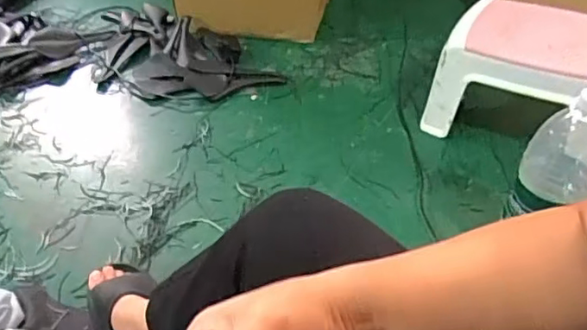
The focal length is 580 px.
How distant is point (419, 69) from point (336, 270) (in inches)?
40.89

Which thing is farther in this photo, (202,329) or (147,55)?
(147,55)

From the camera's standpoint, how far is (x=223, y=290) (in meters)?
0.581

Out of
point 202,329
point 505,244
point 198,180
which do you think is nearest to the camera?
point 202,329

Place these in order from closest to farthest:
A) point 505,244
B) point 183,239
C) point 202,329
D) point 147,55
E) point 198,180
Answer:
point 202,329
point 505,244
point 183,239
point 198,180
point 147,55

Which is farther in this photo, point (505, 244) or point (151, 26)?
point (151, 26)

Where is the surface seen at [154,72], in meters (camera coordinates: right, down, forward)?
(-0.326, -0.217, 1.321)

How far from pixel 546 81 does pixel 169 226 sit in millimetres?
697

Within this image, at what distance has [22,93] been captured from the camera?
4.282ft

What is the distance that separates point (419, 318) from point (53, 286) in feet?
2.431

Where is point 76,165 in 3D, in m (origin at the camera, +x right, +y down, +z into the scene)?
(-0.445, 0.002, 1.145)

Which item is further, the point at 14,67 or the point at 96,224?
the point at 14,67

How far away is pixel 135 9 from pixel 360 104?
71.0 centimetres

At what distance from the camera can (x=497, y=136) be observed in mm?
1154

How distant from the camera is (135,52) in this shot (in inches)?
55.07

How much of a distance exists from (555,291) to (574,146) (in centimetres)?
52.9

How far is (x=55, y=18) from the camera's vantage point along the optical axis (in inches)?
58.30

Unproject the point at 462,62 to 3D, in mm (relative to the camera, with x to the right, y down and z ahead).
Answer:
(297, -184, 1082)

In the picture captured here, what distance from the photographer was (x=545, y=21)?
3.645 ft

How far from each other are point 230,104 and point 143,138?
0.206m

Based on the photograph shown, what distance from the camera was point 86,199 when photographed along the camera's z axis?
3.508 ft

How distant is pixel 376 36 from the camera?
1.442 meters

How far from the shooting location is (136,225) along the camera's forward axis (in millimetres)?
1027
